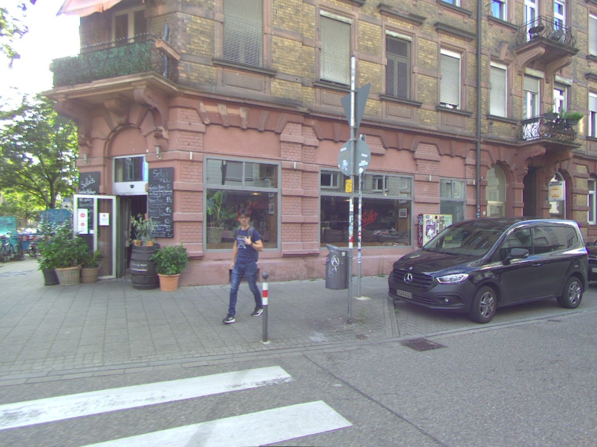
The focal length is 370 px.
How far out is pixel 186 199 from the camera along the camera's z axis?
28.6 ft

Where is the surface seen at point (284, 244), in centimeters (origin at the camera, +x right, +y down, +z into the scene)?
(-38, 55, 981)

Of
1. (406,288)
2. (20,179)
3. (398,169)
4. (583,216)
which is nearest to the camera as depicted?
(406,288)

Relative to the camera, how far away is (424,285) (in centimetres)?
653

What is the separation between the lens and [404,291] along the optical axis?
22.1ft

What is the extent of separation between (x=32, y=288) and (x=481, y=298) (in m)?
8.77

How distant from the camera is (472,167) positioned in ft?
44.2

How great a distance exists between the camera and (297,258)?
9.94m

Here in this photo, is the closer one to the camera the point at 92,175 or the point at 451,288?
the point at 451,288

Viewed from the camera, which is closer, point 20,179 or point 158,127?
point 158,127

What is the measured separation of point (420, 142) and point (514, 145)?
180 inches

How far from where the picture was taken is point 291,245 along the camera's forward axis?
9.87m

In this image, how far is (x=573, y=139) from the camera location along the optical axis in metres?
16.4

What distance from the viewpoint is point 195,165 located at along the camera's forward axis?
8.79m

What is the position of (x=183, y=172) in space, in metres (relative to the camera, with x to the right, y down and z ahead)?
(-2.75, -1.16, 8.64)

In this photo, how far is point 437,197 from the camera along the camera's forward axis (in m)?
12.6

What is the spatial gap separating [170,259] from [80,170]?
146 inches

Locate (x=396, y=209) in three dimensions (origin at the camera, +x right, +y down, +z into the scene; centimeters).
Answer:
(332, -44, 1254)

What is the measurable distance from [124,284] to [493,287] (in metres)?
7.50

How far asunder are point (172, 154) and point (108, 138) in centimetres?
221

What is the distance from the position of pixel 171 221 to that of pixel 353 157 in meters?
4.75

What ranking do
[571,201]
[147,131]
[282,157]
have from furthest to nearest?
[571,201], [282,157], [147,131]

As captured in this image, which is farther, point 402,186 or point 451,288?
point 402,186
